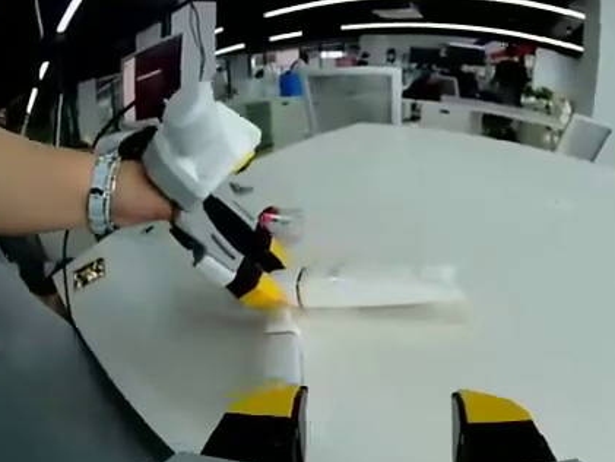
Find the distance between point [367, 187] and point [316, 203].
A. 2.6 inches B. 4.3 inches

B. 4.3 inches

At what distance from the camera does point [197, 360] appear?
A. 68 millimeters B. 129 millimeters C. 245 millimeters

C. 245 millimeters

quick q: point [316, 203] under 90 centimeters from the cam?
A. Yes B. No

A. Yes

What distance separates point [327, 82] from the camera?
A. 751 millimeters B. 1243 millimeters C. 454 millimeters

B. 1243 millimeters

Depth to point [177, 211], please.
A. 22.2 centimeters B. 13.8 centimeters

A. 22.2 centimeters

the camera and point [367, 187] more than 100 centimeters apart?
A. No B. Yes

A. No

